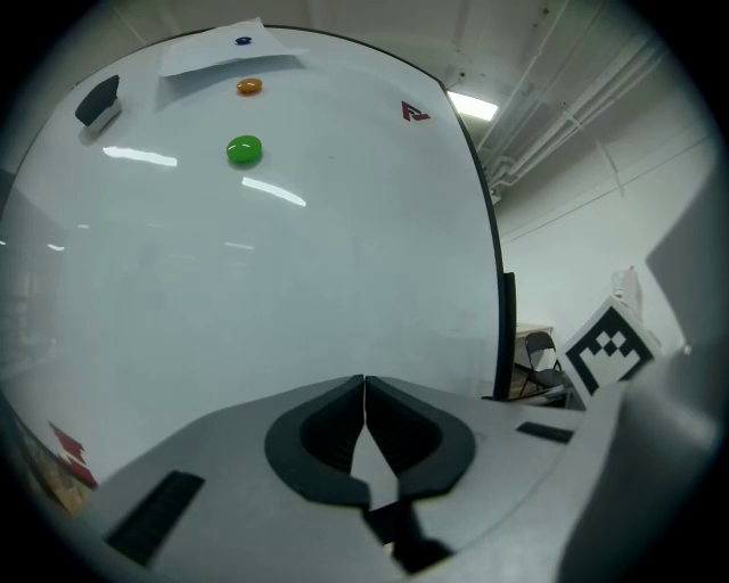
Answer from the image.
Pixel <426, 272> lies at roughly 0.169 metres from the camera.
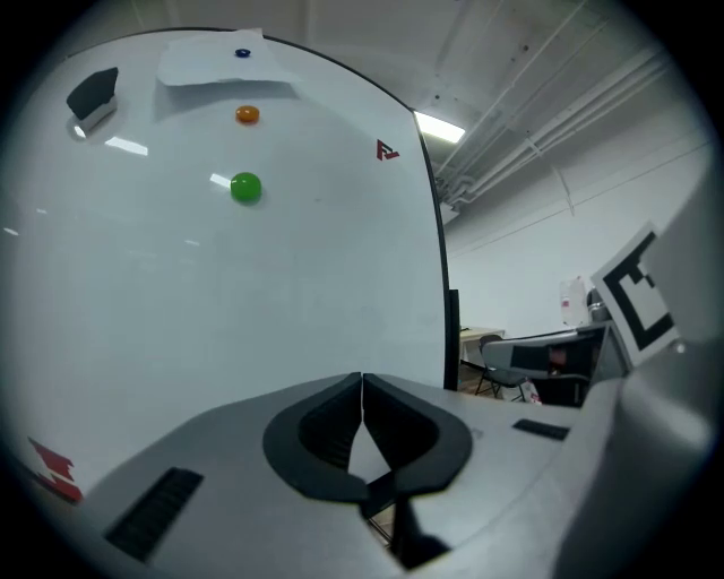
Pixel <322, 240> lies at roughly 0.184 metres from the camera.
